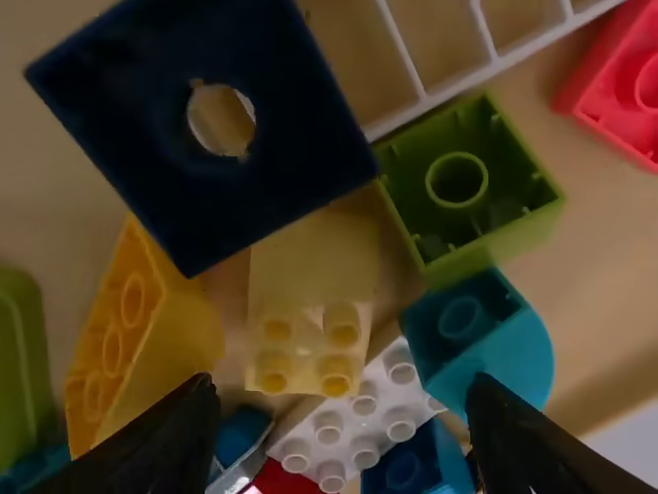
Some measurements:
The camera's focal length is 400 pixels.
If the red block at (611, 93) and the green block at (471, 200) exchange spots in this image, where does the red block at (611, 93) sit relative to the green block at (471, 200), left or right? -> left
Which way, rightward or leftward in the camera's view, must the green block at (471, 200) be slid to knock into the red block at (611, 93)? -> rightward
